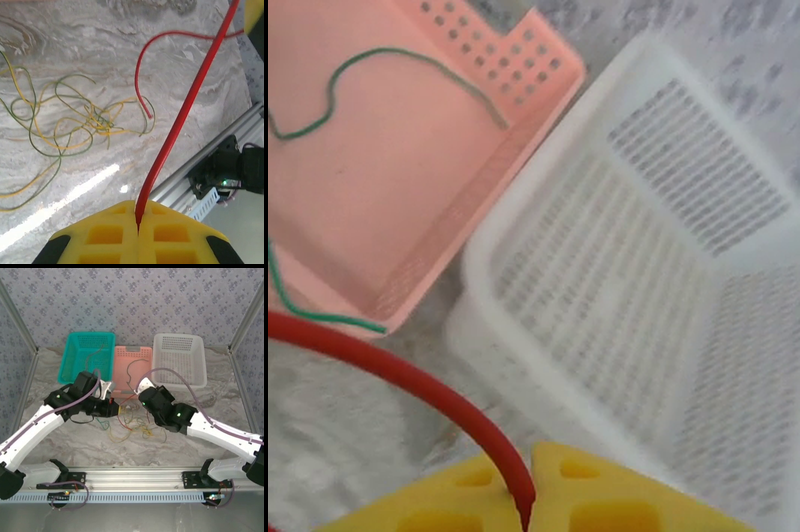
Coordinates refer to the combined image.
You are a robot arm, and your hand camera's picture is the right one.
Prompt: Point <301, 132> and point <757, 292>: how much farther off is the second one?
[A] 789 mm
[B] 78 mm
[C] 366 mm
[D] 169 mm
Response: D

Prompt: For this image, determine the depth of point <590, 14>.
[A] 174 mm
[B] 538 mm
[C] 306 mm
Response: B

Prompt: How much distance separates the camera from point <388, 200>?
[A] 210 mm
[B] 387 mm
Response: B

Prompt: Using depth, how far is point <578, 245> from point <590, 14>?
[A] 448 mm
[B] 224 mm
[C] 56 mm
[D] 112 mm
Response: B

